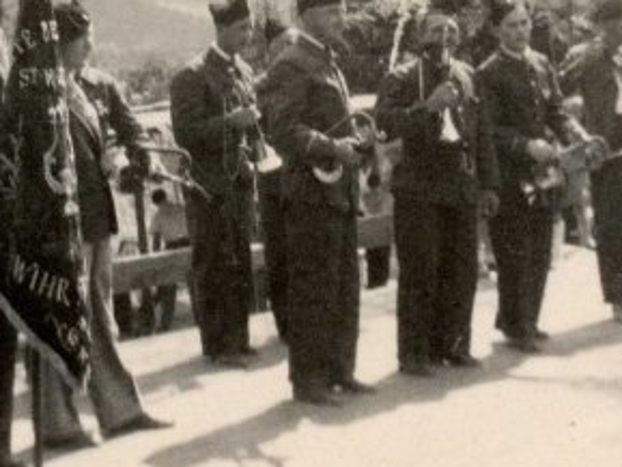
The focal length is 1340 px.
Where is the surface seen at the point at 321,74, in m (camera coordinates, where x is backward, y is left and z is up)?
(-6.12, -0.05, 0.73)

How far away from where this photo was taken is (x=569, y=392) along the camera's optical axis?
6.17 meters

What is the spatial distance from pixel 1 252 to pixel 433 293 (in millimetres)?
2594

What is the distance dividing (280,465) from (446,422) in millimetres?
896

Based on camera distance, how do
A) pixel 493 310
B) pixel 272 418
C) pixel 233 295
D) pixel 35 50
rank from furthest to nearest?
pixel 493 310 → pixel 233 295 → pixel 272 418 → pixel 35 50

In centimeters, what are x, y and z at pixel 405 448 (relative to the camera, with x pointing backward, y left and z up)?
(-530, -37, -84)

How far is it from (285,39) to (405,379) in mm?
1757

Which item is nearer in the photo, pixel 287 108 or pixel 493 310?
pixel 287 108

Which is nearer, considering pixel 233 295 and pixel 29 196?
pixel 29 196

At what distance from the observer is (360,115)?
638cm

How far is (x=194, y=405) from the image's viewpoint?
20.1ft

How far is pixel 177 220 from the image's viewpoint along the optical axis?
375 inches

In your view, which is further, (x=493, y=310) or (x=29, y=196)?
(x=493, y=310)

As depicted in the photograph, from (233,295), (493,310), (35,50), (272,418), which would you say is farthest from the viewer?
(493,310)

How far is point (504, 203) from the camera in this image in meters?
7.14

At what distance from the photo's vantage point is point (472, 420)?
5.72 m

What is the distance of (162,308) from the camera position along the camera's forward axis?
9.72 m

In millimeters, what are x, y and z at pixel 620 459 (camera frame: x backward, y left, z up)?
(-5019, -1138, -828)

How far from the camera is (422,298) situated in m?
6.61

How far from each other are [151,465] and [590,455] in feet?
5.43

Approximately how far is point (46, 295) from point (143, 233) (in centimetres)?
397

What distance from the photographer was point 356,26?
20.0 meters

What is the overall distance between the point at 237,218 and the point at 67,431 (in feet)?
6.33
